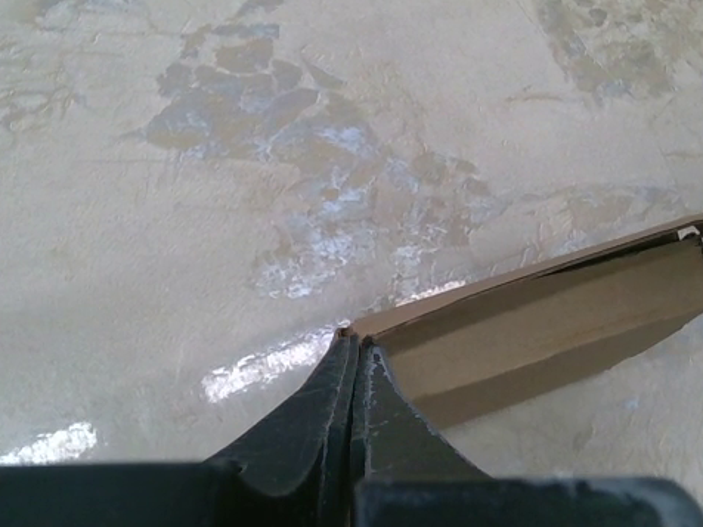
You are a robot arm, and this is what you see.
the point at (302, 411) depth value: 10.0 cm
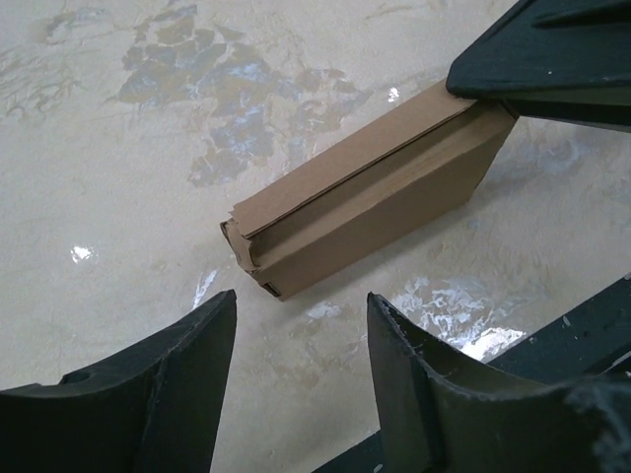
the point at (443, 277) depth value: 22.8 cm
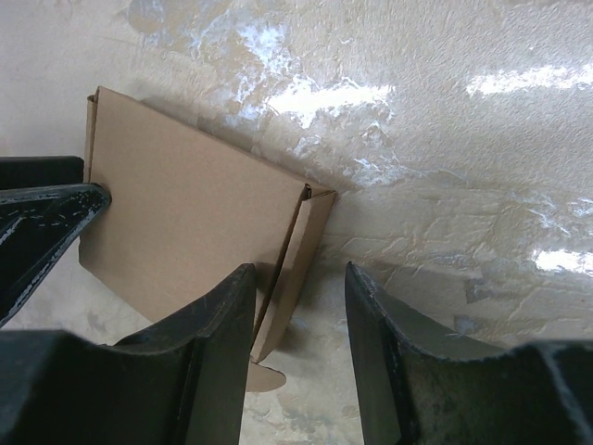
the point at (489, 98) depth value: 12.1 cm
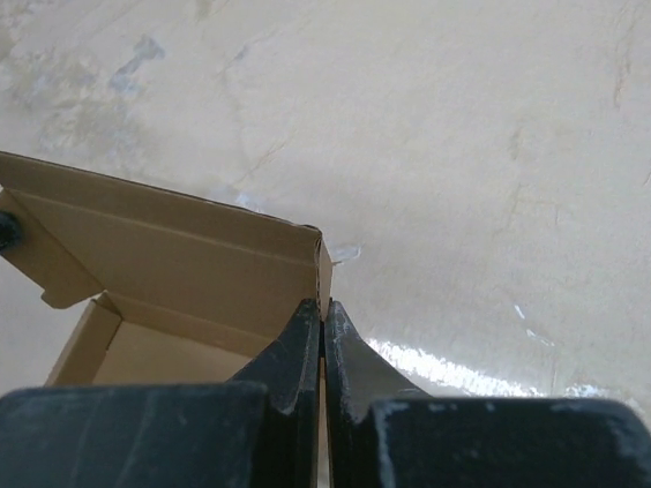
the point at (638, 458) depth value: 3.0 cm
